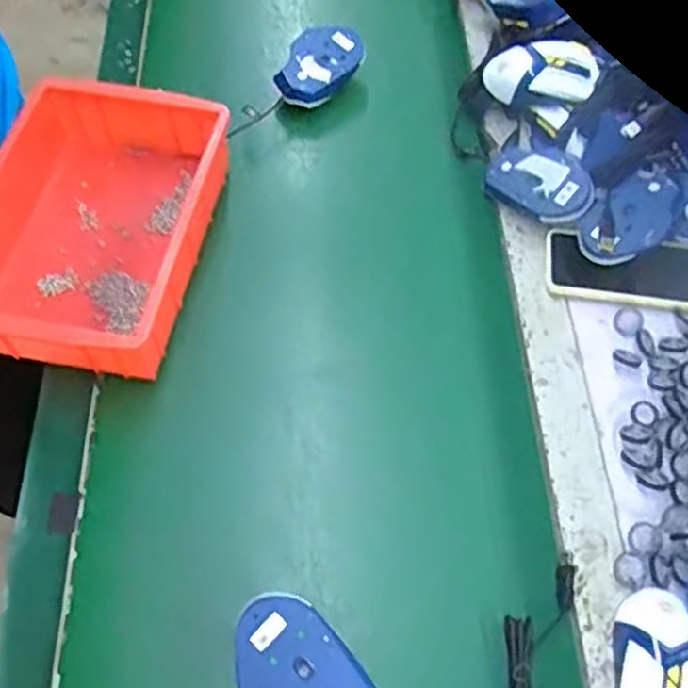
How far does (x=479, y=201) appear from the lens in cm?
79.2

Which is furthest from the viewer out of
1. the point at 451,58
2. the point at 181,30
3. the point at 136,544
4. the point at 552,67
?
the point at 181,30

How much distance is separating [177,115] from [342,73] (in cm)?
19.3

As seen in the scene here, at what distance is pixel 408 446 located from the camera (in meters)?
0.66

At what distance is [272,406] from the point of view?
682 mm

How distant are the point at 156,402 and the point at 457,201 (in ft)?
1.25

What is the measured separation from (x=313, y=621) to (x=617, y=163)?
0.53 metres

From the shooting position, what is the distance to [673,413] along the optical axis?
2.145 feet

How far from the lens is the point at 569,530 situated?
0.62 metres

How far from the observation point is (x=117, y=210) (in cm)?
80.6

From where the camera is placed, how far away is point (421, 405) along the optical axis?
678mm

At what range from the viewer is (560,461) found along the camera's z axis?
0.65 m

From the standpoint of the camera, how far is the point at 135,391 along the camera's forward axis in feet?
2.23

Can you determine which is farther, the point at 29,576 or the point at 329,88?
the point at 329,88

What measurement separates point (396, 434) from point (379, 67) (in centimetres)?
46.1

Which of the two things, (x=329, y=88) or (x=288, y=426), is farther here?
(x=329, y=88)

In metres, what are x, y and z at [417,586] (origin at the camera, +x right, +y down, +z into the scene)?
(0.058, 0.194, 0.587)

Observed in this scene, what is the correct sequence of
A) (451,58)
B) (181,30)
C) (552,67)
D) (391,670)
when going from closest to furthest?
(391,670) → (552,67) → (451,58) → (181,30)

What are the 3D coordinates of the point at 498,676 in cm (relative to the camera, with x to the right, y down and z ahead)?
(11.4, 24.6, 54.4)

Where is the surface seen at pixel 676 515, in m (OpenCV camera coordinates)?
(0.276, 0.142, 0.610)

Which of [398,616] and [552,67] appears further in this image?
[552,67]

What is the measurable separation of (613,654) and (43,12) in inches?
82.92

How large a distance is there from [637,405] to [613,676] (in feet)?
0.76
